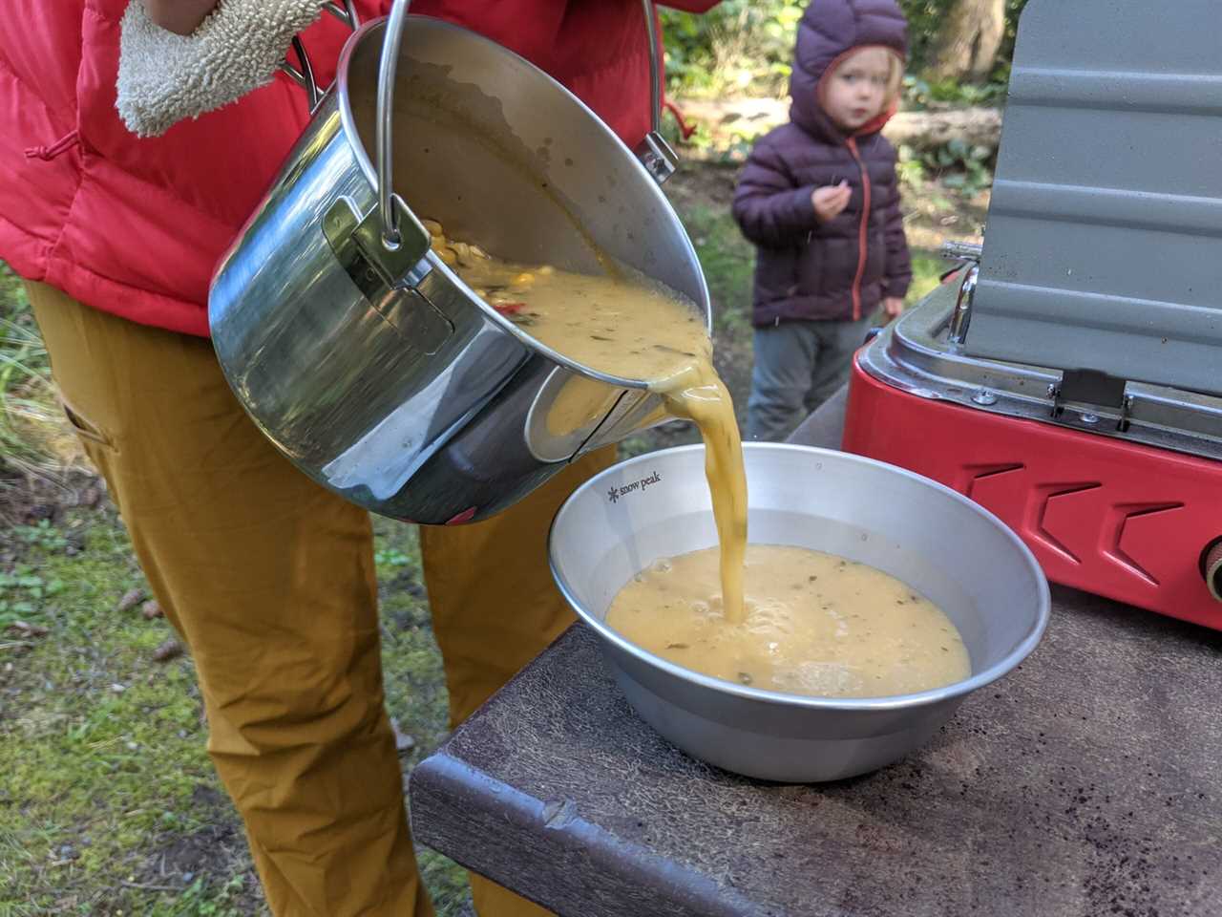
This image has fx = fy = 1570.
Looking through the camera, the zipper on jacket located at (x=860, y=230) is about 2688 mm away.
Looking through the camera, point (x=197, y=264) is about 1311 mm away.
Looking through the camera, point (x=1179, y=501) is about 1239 mm away.
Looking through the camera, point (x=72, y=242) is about 1322 mm away.
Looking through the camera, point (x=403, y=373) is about 1080 mm away.
